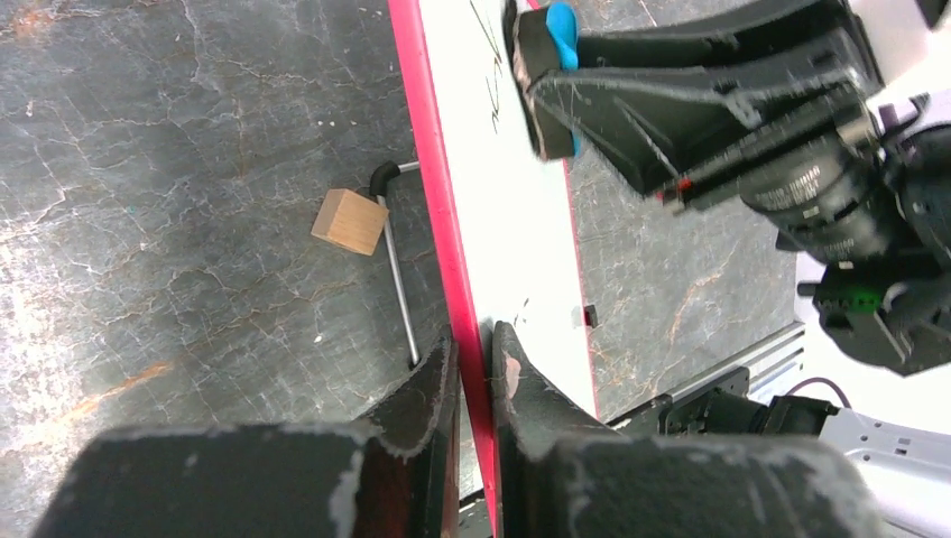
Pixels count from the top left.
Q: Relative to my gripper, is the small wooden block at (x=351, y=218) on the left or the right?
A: Easy: left.
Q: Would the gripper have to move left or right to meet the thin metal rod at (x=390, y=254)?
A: Confirmed: left.
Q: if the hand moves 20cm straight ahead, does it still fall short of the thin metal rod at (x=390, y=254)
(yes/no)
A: No.
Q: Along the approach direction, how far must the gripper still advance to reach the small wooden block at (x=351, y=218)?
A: About 118mm, forward only.
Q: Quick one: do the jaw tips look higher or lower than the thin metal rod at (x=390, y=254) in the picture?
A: The jaw tips are lower in the picture.
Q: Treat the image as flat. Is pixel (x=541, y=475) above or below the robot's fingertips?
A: In the image, pixel (x=541, y=475) is below the robot's fingertips.
